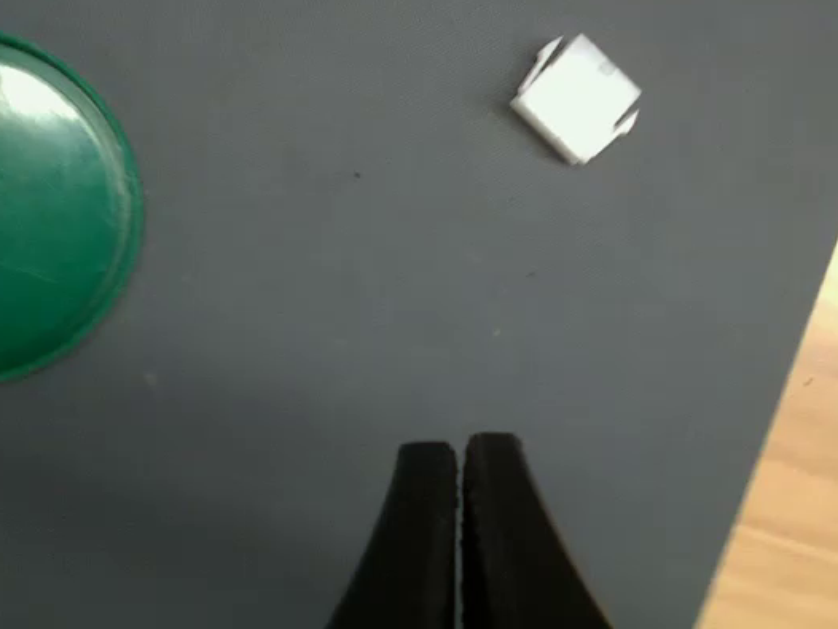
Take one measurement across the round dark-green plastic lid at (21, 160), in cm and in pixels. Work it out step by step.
Physical span ≈ 7.8 cm
Opposite edges: (21, 42), (21, 375)
Span in pixels = 375 − 42 = 333 px
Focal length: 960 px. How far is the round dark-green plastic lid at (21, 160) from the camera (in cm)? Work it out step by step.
Depth = focal length × physical span ÷ span in pixels = 960 × 7.8 ÷ 333 = 22.5 cm
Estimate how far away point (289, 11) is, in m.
0.240
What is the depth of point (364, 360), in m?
0.248
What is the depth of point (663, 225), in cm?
26.0
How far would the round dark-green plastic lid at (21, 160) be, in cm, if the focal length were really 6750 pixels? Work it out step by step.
Depth = focal length × physical span ÷ span in pixels = 6750 × 7.8 ÷ 333 = 158.1 cm
